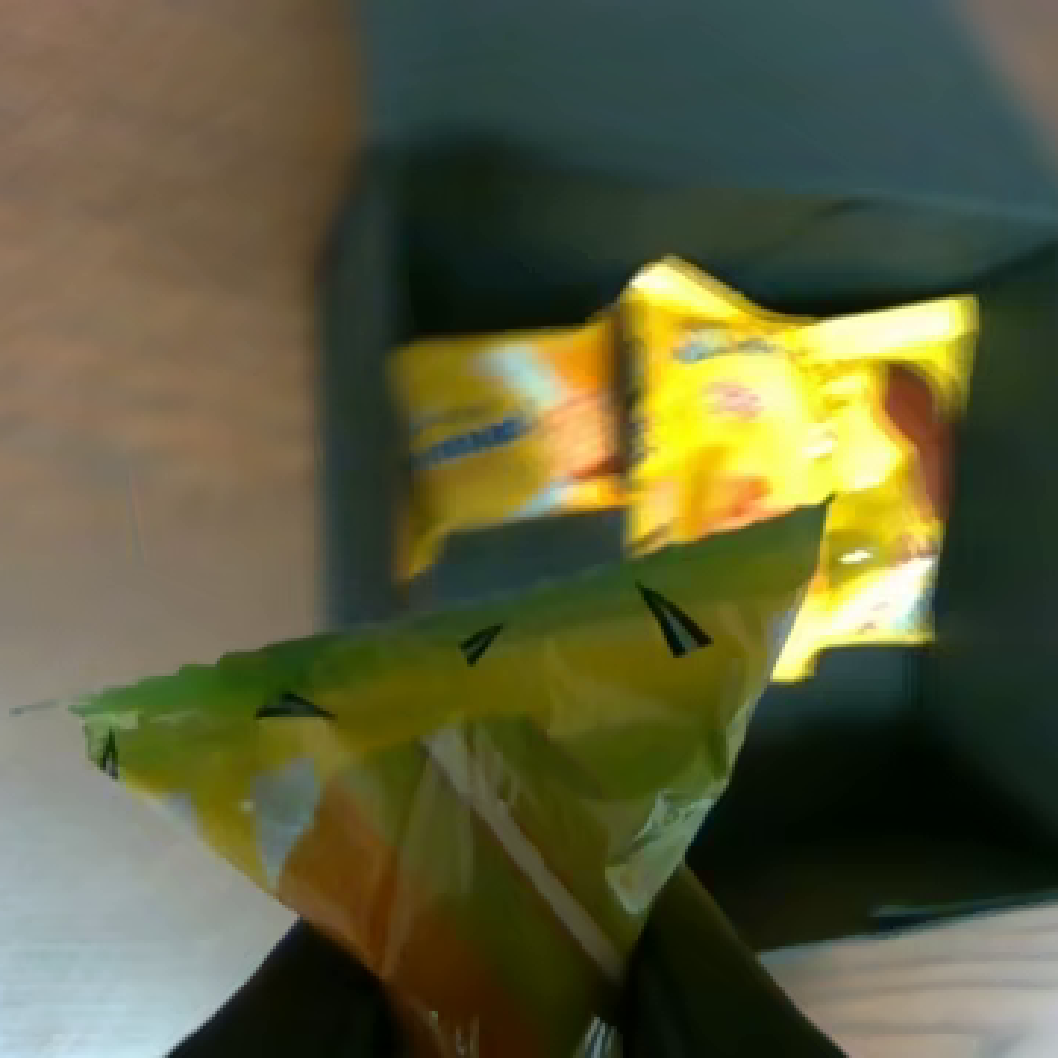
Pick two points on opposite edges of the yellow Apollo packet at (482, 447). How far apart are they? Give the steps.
Physical span ≈ 5.8 cm
Edge pixels: (409, 452), (614, 440)
Span in pixels = √((614 − 409)² + (452 − 440)²) = 205 px
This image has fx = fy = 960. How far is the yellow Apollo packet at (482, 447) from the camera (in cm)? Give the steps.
Depth = focal length × physical span ÷ span in pixels = 960 × 5.8 ÷ 205 = 27.2 cm
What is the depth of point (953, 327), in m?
0.295
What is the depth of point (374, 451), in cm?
24.4
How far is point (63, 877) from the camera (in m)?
0.241
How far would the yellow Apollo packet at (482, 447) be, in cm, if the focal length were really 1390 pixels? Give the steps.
Depth = focal length × physical span ÷ span in pixels = 1390 × 5.8 ÷ 205 = 39.3 cm
